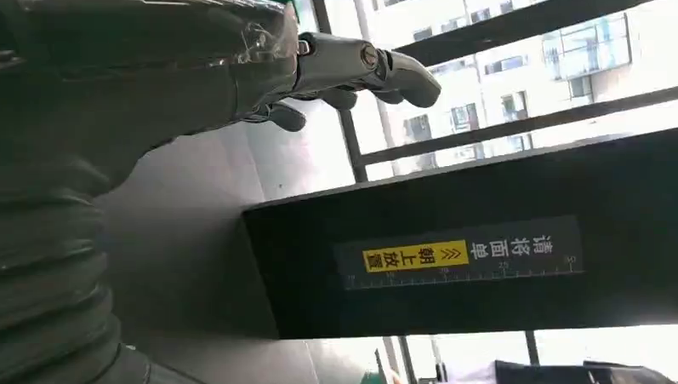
- the spot at (116, 255) depth (from camera): 9.1 in
- the spot at (173, 323) depth: 10.4 in
- the spot at (180, 285) distance to camera: 10.9 in
- more distant of the spot at (184, 175) / the spot at (344, 329): The spot at (344, 329)
- the spot at (418, 325) observed depth: 13.2 in
- point-to-point distance the spot at (344, 329)–the spot at (180, 285): 6.6 in
- viewer distance to the spot at (385, 265): 13.3 in
